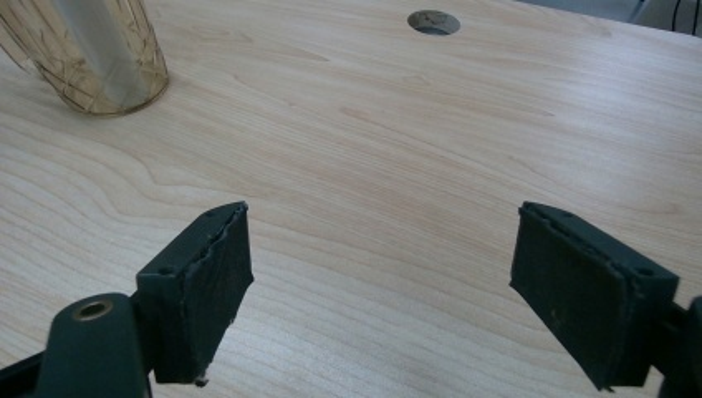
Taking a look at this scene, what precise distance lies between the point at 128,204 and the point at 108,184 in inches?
0.84

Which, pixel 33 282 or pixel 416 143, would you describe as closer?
pixel 33 282

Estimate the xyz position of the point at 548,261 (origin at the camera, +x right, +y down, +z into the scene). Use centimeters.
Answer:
(4.6, 1.5, 8.4)

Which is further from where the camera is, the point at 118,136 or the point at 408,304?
the point at 118,136

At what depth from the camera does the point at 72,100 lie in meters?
0.234

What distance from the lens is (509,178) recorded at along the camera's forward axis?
220 millimetres

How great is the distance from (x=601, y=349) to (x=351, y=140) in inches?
7.32

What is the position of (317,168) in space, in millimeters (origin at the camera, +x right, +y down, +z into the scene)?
(-20, -18, 219)

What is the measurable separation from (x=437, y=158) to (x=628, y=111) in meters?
0.159

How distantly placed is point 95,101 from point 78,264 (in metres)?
0.116

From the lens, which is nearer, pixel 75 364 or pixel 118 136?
pixel 75 364

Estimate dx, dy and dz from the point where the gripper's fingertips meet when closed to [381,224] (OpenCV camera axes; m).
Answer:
(0.008, 0.008, 0.083)

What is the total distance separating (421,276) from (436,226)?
32 mm

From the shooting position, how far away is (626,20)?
5.046ft

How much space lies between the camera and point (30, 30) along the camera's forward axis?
20.0 centimetres

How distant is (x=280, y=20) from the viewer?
331 millimetres

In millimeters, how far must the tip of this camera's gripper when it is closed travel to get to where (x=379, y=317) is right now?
70

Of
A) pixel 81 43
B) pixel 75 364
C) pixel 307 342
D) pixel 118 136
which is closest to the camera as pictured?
pixel 75 364

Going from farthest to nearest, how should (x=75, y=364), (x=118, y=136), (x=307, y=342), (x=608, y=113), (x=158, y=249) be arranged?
(x=608, y=113)
(x=118, y=136)
(x=158, y=249)
(x=307, y=342)
(x=75, y=364)

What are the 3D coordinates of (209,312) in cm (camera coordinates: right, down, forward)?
(-2.9, 2.3, 7.3)

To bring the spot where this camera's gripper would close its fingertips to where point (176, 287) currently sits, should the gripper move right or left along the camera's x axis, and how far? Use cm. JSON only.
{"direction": "left", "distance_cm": 3.9}

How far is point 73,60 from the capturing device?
0.214 m

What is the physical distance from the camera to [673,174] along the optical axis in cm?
22.5

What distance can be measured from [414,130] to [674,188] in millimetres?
162

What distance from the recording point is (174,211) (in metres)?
0.196

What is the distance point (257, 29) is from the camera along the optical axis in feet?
1.055

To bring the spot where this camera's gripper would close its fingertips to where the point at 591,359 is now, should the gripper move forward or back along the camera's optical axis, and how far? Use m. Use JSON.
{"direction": "back", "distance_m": 0.040}
